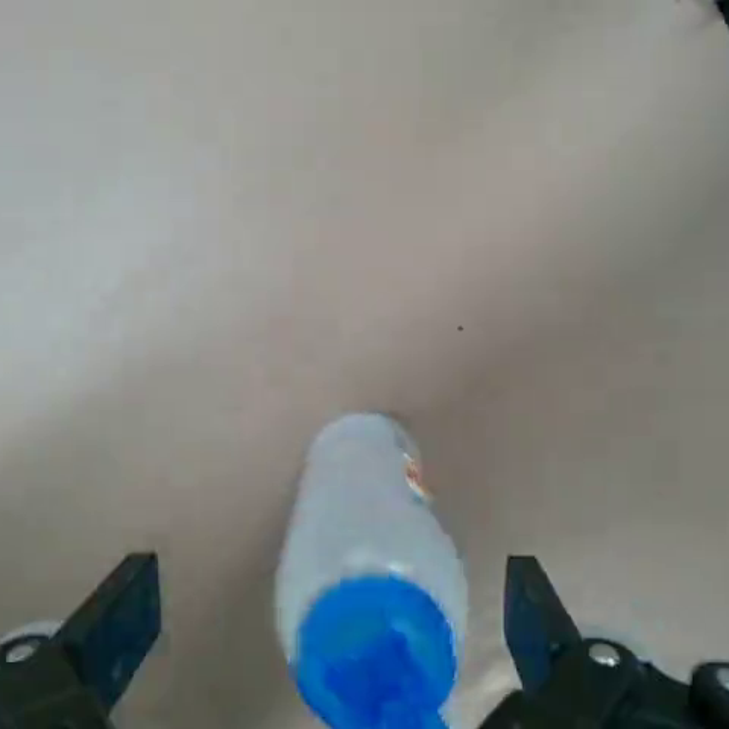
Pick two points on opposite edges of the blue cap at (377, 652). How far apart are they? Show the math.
Actual size ≈ 5.3 cm
Edges: (296, 652), (454, 652)
Size in pixels = 454 - 296 = 158 px
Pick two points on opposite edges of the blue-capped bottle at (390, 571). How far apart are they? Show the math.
Actual size ≈ 7.8 cm
Edges: (278, 571), (463, 571)
Size in pixels = 463 - 278 = 185 px
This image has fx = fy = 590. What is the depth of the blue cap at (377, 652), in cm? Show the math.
Distance = focal length * actual size / size in pixels = 590 * 5.3 / 158 = 19.8 cm
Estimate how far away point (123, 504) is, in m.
0.455
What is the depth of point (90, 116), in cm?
42.2
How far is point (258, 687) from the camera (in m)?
0.479
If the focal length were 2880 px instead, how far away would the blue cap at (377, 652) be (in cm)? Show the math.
Distance = focal length * actual size / size in pixels = 2880 * 5.3 / 158 = 96.6 cm
